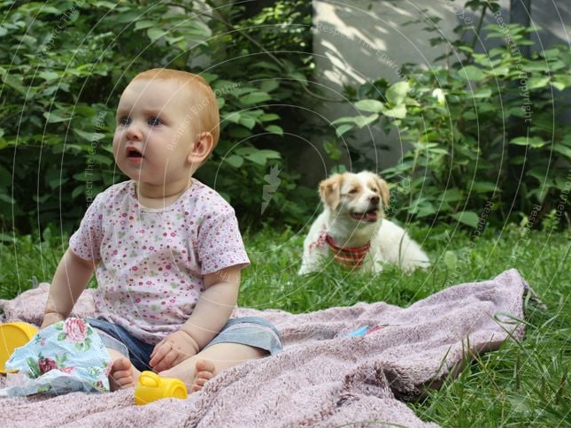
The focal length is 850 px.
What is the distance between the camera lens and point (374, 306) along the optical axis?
1777 mm

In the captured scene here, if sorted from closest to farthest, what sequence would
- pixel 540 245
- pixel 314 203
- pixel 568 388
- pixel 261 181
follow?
1. pixel 568 388
2. pixel 261 181
3. pixel 314 203
4. pixel 540 245

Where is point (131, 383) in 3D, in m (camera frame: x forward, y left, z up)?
(1.25, 0.23, -0.25)

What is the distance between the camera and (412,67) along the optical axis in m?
2.01

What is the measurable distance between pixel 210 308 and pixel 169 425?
0.31 metres

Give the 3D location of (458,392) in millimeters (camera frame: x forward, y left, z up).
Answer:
(1216, -246, -254)

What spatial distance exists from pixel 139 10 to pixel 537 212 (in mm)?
1233

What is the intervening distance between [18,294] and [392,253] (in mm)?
921

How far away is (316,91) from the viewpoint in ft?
5.40

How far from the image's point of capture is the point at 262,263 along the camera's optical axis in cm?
183

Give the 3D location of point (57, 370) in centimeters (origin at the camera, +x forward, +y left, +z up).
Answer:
(122, 33, -23)

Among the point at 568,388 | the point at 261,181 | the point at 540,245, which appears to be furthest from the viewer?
the point at 540,245

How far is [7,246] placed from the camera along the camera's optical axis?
1.99 meters

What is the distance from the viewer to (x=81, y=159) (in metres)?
1.59

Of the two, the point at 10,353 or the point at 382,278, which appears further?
the point at 382,278

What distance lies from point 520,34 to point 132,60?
4.13 feet

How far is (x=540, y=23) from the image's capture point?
252 centimetres

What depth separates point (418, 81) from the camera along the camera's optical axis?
2.02 meters

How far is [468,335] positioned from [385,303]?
17.2 inches

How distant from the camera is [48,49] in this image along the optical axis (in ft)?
6.30

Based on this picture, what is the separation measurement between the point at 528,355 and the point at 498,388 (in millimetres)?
115

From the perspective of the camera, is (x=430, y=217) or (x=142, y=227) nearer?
(x=142, y=227)
